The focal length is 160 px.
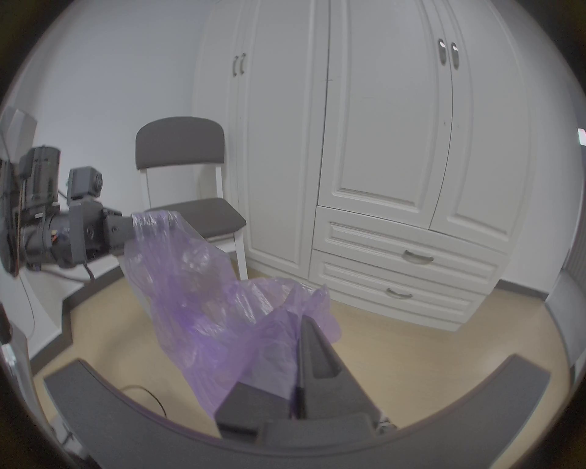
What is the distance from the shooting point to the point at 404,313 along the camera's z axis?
570mm

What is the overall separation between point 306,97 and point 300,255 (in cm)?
62.3

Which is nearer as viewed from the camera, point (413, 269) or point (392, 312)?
point (413, 269)

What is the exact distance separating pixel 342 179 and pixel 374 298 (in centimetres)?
50.9

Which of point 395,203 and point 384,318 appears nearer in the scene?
point 395,203

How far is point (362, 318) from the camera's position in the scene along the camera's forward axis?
0.627 metres

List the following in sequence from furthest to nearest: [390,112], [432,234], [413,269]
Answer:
[413,269]
[432,234]
[390,112]

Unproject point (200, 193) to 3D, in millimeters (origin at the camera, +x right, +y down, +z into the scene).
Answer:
(-579, -260, 881)

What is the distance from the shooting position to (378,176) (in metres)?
0.446

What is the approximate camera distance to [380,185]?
1.484 feet

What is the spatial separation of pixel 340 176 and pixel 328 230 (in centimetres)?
20.3

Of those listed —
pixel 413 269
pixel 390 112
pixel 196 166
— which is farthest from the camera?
pixel 196 166

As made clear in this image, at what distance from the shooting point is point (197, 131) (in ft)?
1.728

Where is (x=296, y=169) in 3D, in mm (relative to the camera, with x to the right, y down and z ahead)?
(13, -240, 560)

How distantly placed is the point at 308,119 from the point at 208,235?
0.486 meters

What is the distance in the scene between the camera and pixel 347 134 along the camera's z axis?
43.6 centimetres

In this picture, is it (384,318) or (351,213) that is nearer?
(351,213)

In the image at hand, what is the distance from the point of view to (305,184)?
56.7 cm

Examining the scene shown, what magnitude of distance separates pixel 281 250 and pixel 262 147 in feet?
1.518

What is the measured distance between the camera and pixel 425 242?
0.435 meters

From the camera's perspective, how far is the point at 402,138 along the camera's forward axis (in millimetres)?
367

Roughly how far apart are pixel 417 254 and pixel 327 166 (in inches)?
17.21

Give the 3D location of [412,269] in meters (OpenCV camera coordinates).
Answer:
(0.435, 0.124, 0.485)
